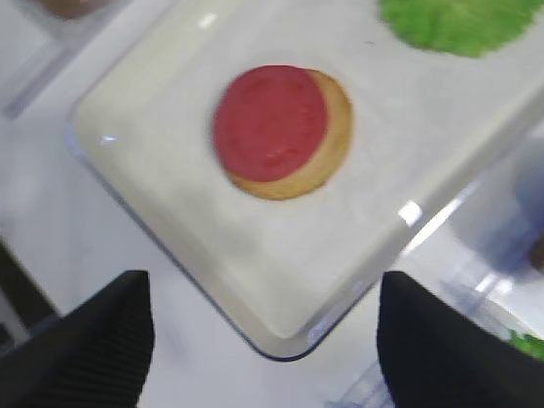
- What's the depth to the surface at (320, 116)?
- 12.8 inches.
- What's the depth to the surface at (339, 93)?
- 13.0 inches.
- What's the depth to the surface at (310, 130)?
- 12.8 inches.
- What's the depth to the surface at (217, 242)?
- 13.7 inches.
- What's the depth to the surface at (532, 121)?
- 12.6 inches.
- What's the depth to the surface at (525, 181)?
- 12.5 inches.
